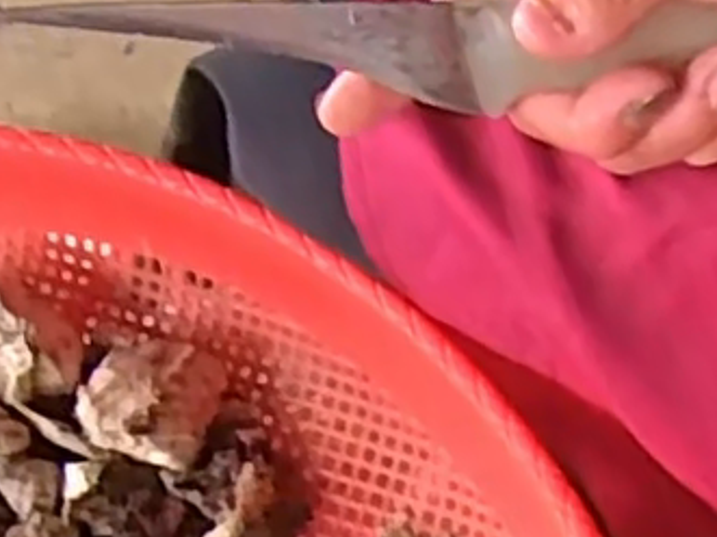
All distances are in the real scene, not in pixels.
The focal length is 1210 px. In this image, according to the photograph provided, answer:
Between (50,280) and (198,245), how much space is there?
0.067 m

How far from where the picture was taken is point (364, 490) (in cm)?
40.8

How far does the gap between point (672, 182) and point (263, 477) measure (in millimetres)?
169

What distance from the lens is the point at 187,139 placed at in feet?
1.334

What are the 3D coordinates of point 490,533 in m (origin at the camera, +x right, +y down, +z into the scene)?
(0.041, 0.082, 0.381)

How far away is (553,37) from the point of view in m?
0.276

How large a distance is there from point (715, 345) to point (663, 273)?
0.026 m

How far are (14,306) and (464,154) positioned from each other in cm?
17.5

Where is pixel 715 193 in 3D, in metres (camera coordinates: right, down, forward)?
(0.095, -0.020, 0.315)

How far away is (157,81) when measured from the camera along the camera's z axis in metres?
0.865

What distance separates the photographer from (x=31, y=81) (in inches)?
33.47

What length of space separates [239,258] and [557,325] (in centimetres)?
12.0

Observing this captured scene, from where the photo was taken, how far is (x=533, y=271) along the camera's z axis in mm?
328

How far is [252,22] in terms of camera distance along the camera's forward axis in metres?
0.294

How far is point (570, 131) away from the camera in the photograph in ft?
0.983

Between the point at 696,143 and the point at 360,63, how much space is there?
0.286 ft

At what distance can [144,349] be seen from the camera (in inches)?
16.38

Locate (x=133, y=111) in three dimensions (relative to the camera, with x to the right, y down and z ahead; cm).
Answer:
(-15.5, -11.1, 87.5)
